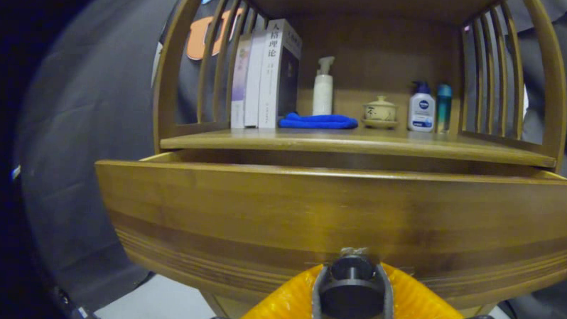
Work out how far the blue cloth seen at (317, 122) is from the camera's viewpoint. Reply in plain English.
Answer: The blue cloth seen at (317, 122) sits about 16.8 in away.
Tell me if the countertop seen at (357, 143) is farther away than the small lidded pot seen at (379, 111). True or false?
Answer: false
Can you tell how far the white spray bottle seen at (323, 87) is from the camera? Reply in plain English.
Answer: Estimated at 20.0 in.
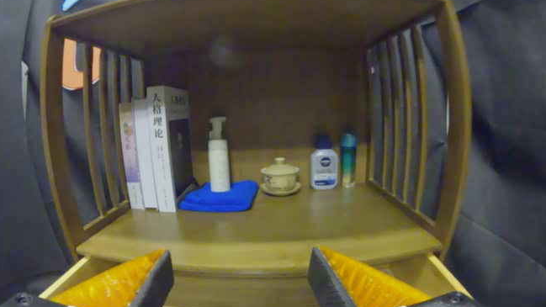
Work out how far the countertop seen at (281, 226) is from the camera's viewpoint. Reply in plain English.
Answer: The countertop seen at (281, 226) sits about 17.0 in away.
Tell me if the spot at (437, 71) is farther away than the spot at (320, 81). True or false?
Answer: true
Can you tell how far the spot at (59, 1) is from the camera? Reply in plain English.
Answer: Estimated at 29.6 in.
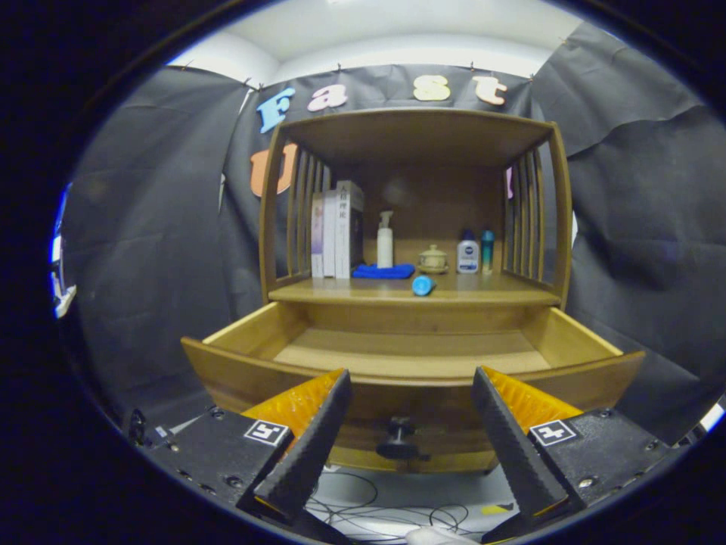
Work out how far the spot at (301, 294) is from the camera's viewpoint. Reply in plain English.
Answer: The spot at (301, 294) sits about 16.8 in away.
Tell me if the spot at (609, 232) is farther away than the countertop seen at (485, 293). True or false?
Answer: true
Can you tell how far the small lidded ceramic pot seen at (432, 259) is from the camera? Reply in plain English.
Answer: Estimated at 24.8 in.
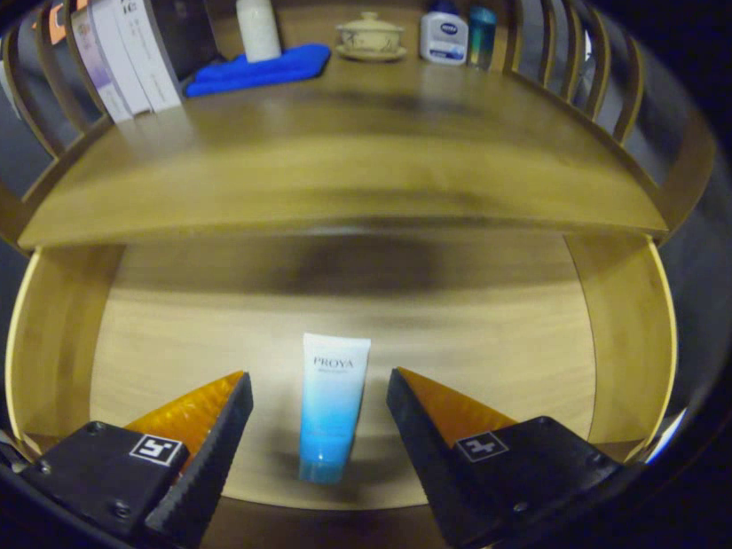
Work out how far the spot at (105, 363) is from the camera's viewpoint. Reply in plain English.
Answer: The spot at (105, 363) sits about 6.7 in away.
Tell me if the spot at (78, 294) is farther away than the saucer seen at (371, 57). True or false?
Answer: false
Can you tell how far the spot at (190, 232) is from the camera? Reply in plain English.
Answer: Estimated at 4.2 in.
